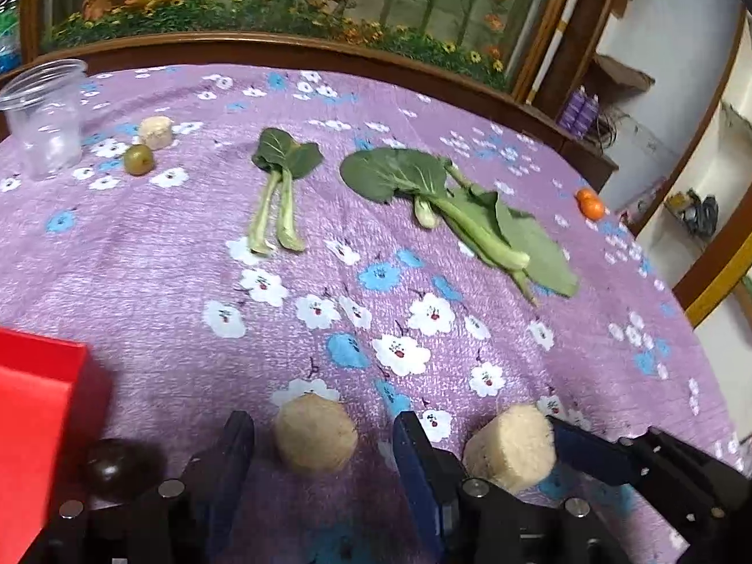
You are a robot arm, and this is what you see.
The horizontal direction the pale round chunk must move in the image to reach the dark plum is left.
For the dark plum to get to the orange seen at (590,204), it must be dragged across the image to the right.
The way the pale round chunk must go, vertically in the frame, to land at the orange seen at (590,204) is up.
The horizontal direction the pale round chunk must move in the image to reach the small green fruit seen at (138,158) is left.
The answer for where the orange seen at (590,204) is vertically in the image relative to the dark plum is up.
